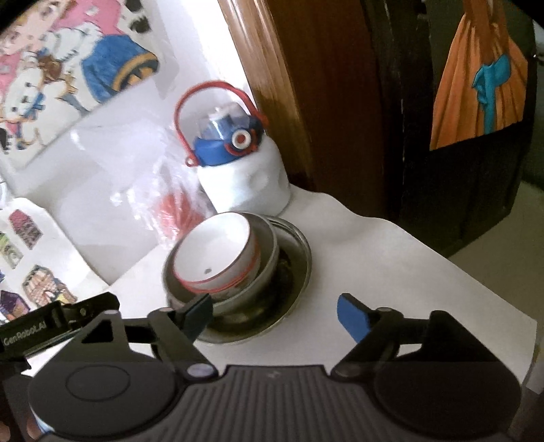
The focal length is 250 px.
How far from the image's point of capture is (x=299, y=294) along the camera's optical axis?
21.6cm

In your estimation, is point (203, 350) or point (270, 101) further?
point (270, 101)

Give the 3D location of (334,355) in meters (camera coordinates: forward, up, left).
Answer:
(0.199, -0.104, -0.052)

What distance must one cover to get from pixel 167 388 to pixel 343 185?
42.2 cm

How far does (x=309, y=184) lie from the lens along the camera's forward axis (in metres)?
0.381

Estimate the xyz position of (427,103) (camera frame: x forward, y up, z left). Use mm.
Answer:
(406, 281, -324)

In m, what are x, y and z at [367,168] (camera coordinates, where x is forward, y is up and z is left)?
(0.446, 0.129, -0.176)

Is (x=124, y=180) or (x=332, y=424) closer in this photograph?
(x=332, y=424)

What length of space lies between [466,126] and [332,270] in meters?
0.586

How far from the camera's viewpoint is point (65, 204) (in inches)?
10.42

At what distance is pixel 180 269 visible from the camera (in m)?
0.232

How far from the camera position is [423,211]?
61.7cm

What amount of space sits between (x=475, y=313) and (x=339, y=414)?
22.6cm

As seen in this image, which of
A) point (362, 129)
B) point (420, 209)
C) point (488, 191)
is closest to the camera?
point (362, 129)

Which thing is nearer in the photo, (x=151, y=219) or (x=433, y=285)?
(x=433, y=285)

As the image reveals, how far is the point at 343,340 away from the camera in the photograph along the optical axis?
0.672ft

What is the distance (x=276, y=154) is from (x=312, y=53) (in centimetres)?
14.9

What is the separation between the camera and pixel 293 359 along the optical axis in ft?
0.679

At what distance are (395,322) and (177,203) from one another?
0.315 meters

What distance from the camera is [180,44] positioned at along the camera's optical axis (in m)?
0.273

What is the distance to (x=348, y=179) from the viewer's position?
421 mm

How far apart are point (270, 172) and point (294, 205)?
6.8cm

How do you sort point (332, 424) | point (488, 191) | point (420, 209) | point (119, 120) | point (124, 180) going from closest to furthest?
point (332, 424)
point (119, 120)
point (124, 180)
point (420, 209)
point (488, 191)
